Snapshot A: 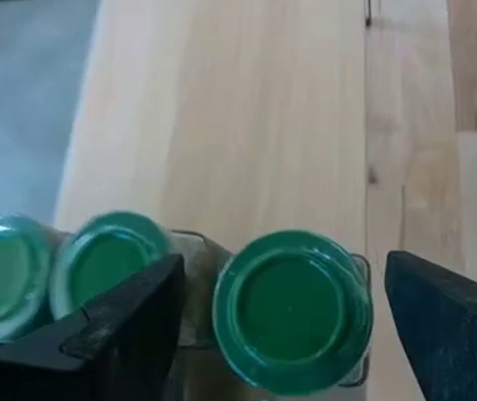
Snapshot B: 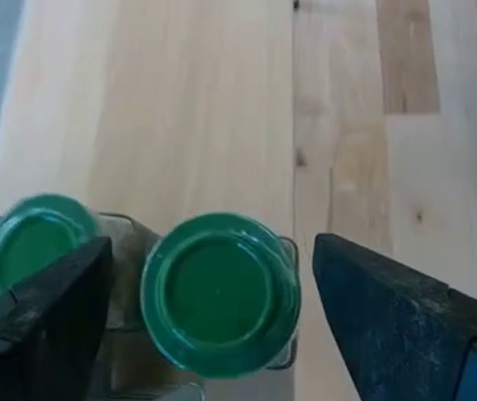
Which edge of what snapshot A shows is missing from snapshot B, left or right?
left
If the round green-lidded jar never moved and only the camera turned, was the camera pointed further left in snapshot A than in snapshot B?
yes
